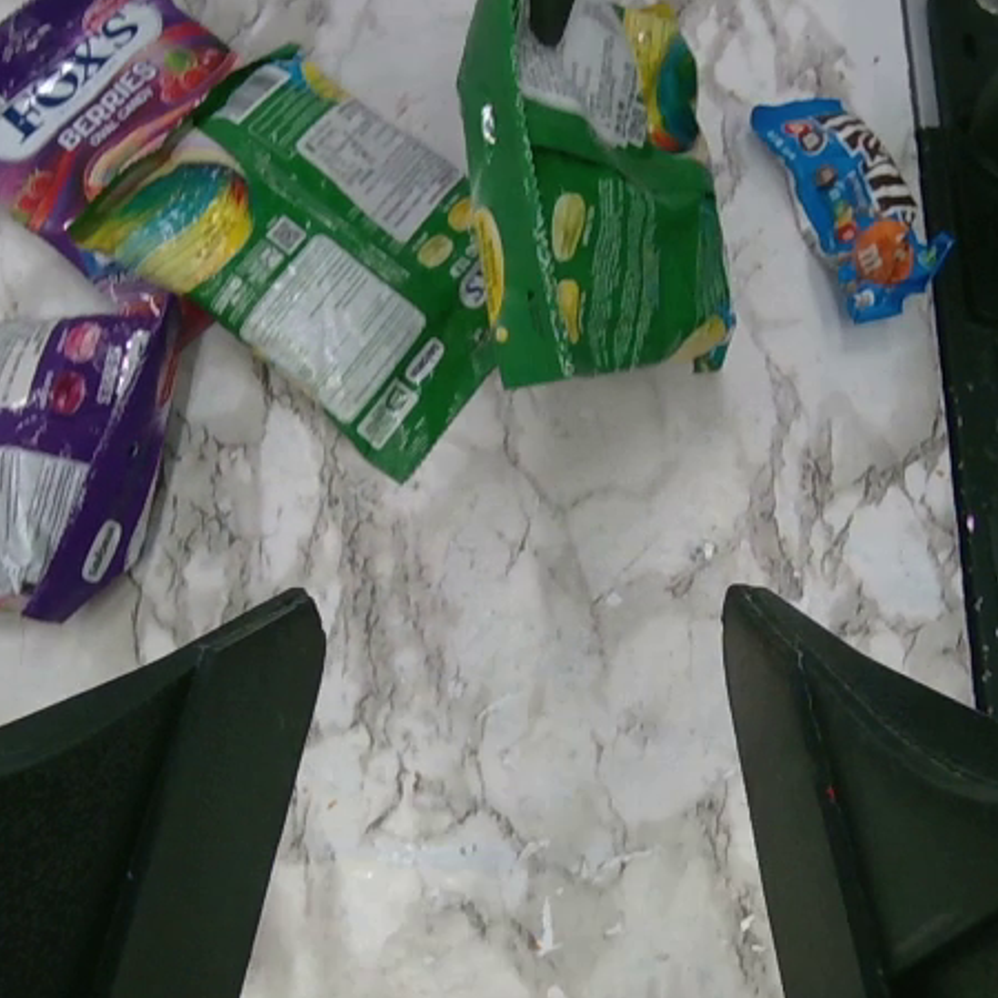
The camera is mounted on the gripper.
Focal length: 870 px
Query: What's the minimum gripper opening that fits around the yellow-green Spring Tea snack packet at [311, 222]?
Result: 0.159 metres
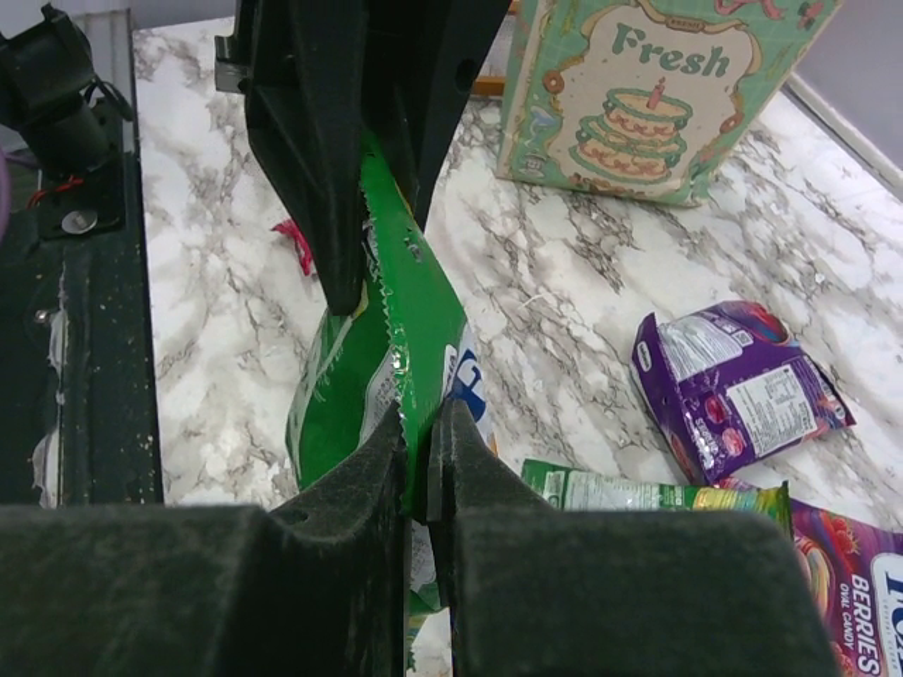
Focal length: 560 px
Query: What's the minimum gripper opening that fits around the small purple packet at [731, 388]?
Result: 0.122 metres
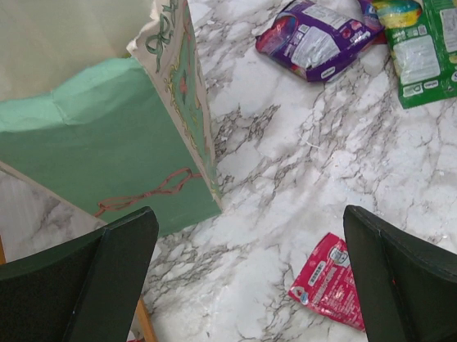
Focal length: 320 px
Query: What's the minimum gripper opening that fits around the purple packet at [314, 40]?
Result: 0.127 metres
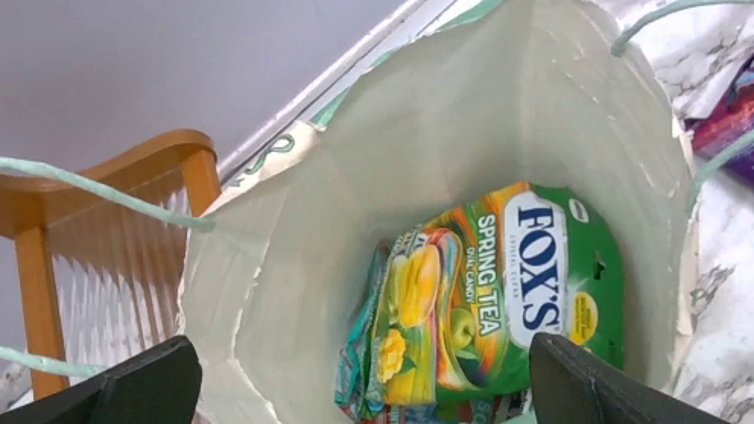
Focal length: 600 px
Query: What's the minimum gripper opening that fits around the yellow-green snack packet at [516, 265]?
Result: 0.145 metres
